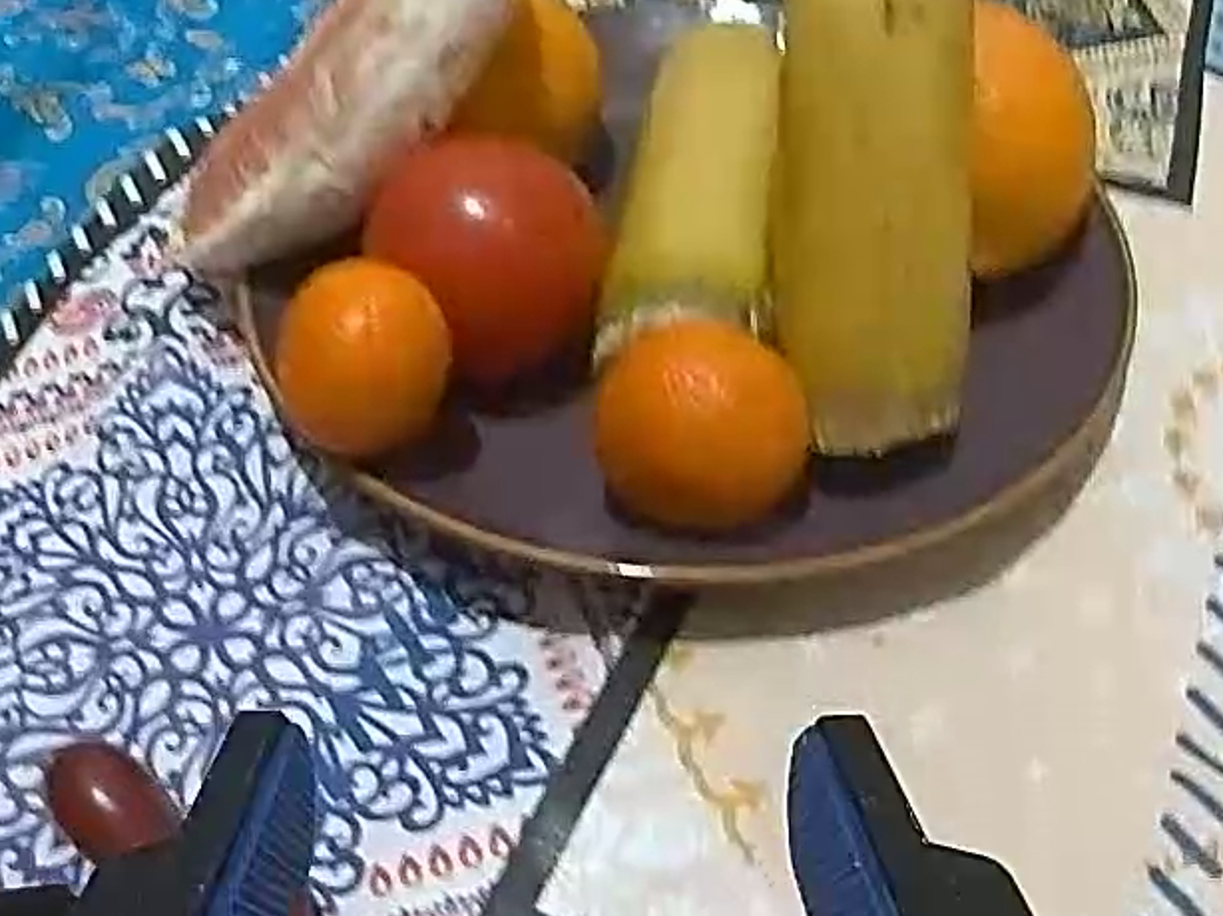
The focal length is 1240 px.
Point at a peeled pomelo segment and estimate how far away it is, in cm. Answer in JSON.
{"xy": [405, 34], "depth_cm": 23.0}
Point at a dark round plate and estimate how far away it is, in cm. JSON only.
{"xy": [504, 474], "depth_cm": 23.4}
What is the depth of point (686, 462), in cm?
20.3
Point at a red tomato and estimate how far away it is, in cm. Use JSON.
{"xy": [494, 224], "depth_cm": 22.7}
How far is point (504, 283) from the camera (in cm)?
22.7
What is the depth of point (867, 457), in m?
0.228
